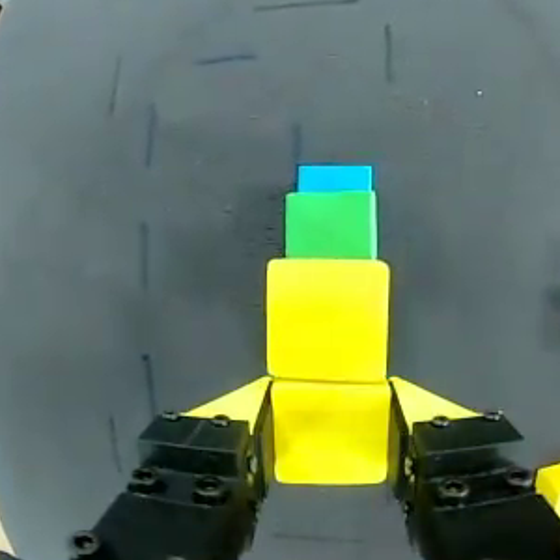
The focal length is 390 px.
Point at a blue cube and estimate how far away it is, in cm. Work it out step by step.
Location: (335, 180)
Edge pixels: (297, 178), (374, 178)
Size in pixels = 374 − 297 = 77 px
Physical size ≈ 3.1 cm
Depth = focal length × physical size ÷ size in pixels = 390 × 3.1 ÷ 77 = 15.7 cm
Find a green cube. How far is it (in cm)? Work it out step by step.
Location: (331, 228)
Edge pixels: (286, 225), (376, 225)
Size in pixels = 376 − 286 = 90 px
Physical size ≈ 2.8 cm
Depth = focal length × physical size ÷ size in pixels = 390 × 2.8 ÷ 90 = 12.1 cm
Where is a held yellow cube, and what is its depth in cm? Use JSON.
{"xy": [331, 432], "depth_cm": 9.2}
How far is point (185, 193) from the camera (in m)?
0.193
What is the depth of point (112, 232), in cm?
19.6
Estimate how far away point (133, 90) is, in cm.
20.1
